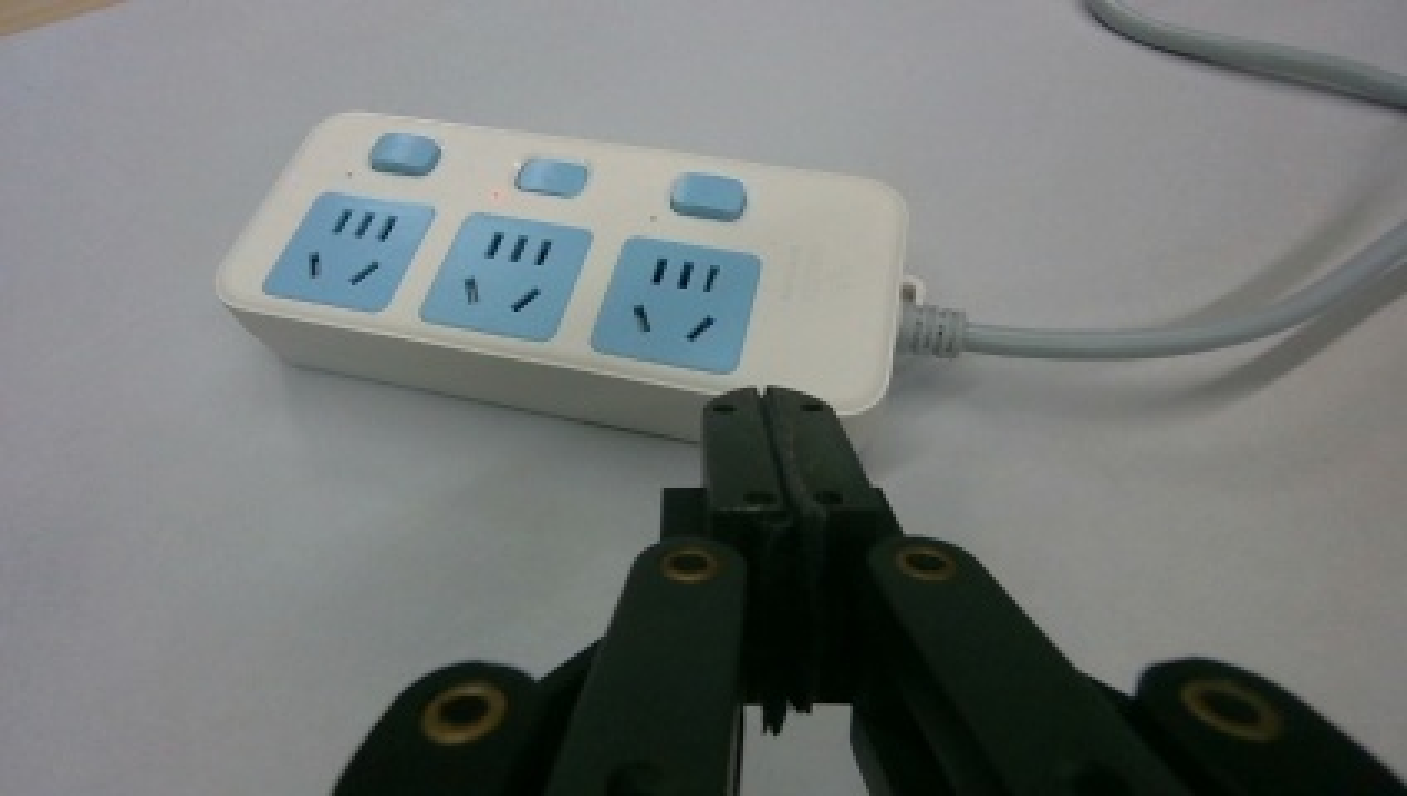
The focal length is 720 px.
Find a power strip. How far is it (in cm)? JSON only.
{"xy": [589, 280], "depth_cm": 17.2}
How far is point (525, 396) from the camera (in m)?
0.180
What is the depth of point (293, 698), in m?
0.158
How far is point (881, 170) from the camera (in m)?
0.228
